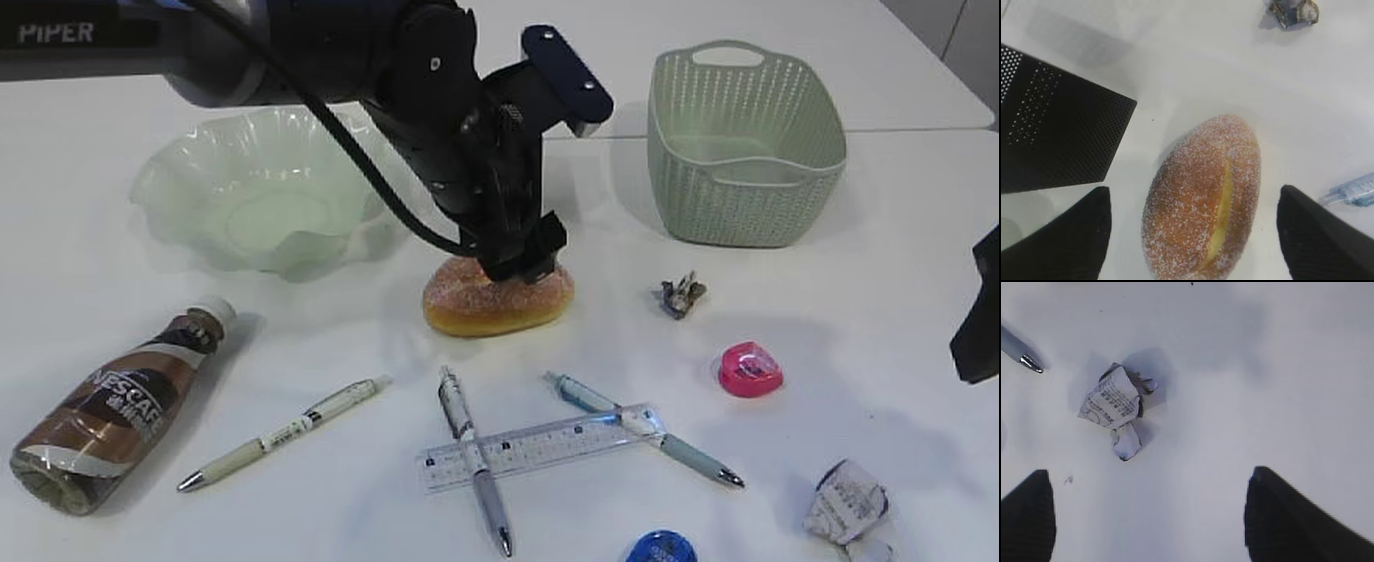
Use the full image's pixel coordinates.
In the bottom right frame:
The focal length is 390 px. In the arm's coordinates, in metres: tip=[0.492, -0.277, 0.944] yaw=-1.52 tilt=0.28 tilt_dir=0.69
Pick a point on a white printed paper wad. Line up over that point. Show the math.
White printed paper wad: at (1114, 407)
Where the gripper would land: (1179, 387)
Gap right in the image: about -0.042 m
Gap up in the image: about -0.010 m
Image right, in the arm's axes = (cos(yaw), sin(yaw)) = (cos(-1.52), sin(-1.52)) = (0.051, -0.999)
Image up, in the arm's axes = (-sin(yaw), cos(yaw)) = (0.999, 0.051)
Move = gap right * image right + gap up * image up = -0.042 * (0.051, -0.999) + (-0.010) * (0.999, 0.051) = (-0.012, 0.041) m
New position = tip + move = (0.492, -0.277) + (-0.012, 0.041) = (0.480, -0.236) m
Distance to move = sqrt((-0.012)^2 + 0.041^2) = 0.043 m
Lined up before moving (within 0.02 m)? 0.043 >= 0.02, so no
